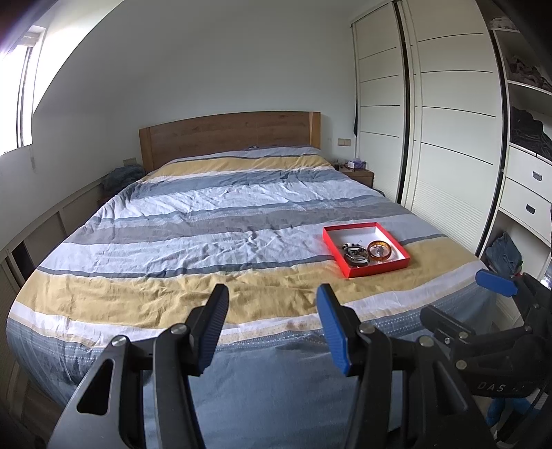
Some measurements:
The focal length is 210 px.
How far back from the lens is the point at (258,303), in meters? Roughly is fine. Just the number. 0.4
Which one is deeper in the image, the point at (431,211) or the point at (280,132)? point at (280,132)
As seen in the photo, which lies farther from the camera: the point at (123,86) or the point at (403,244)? point at (123,86)
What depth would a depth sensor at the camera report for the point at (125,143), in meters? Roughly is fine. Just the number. 1.7
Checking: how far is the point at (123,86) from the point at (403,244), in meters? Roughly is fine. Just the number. 2.7
